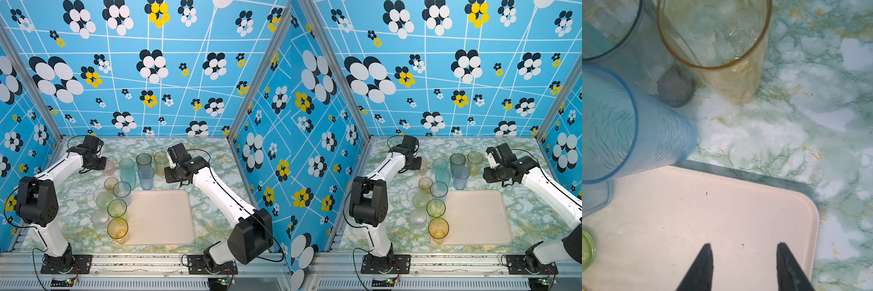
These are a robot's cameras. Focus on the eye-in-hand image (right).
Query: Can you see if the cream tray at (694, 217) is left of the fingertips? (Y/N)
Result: Y
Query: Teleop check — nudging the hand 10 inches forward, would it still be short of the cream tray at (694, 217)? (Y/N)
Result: N
